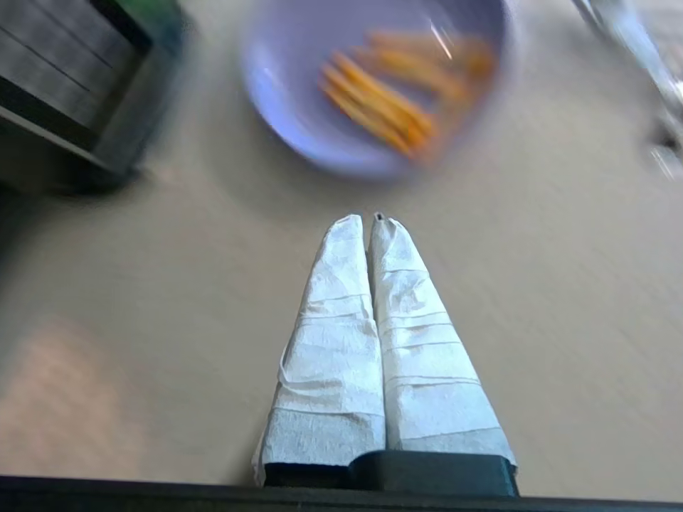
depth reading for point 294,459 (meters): 0.07
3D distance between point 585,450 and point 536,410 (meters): 0.04
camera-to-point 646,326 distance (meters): 0.32
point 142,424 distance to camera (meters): 0.34
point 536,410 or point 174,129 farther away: point 174,129
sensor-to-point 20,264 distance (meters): 0.36
